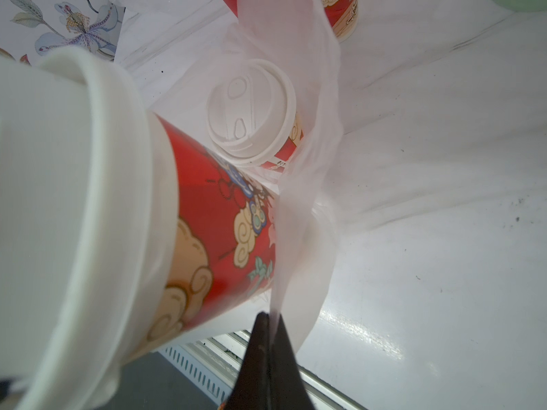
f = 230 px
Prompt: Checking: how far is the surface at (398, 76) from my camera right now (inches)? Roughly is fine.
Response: about 12 inches

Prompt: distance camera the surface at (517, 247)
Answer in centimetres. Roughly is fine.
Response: about 25 centimetres

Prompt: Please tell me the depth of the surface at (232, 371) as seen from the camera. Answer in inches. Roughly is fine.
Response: about 15 inches

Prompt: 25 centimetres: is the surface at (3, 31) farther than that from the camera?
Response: yes

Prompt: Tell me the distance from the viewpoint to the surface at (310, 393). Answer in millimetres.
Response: about 334 millimetres

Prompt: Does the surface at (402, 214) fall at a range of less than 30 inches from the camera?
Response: yes

